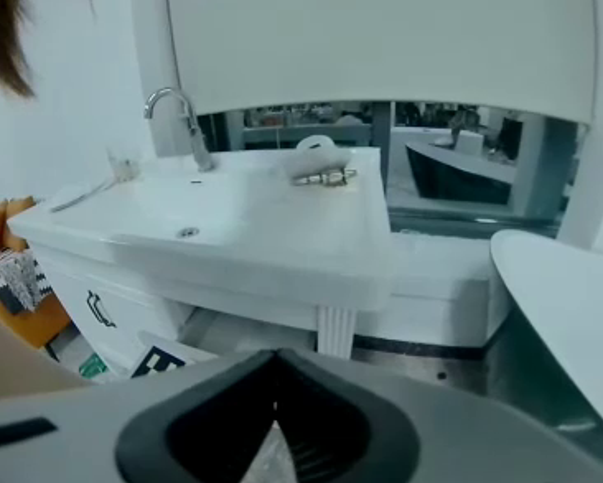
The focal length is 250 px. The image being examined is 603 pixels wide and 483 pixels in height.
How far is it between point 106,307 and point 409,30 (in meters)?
1.165

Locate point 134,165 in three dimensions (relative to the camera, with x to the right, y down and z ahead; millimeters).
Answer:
(-614, -275, 774)

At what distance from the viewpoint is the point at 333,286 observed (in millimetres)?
260

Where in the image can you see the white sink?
(229,218)

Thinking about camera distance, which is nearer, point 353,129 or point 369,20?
point 369,20

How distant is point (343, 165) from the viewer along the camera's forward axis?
54.0 cm

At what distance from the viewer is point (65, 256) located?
47.6 cm

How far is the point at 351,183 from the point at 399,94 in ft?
1.333

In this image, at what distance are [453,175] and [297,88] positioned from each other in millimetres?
1017

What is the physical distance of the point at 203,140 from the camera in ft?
2.048

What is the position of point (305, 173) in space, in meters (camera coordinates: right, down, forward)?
(0.011, -0.156, 0.563)

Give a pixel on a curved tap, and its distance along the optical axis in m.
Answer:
(198,149), 0.637 m

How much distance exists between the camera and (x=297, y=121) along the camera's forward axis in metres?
1.363

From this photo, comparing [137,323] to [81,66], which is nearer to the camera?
[137,323]

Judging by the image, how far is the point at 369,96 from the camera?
2.328 feet

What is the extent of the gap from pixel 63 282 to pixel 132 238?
1.747 ft

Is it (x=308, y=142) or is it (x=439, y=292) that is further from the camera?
(x=439, y=292)

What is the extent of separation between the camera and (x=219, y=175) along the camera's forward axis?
679 mm

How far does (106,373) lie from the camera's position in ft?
2.692
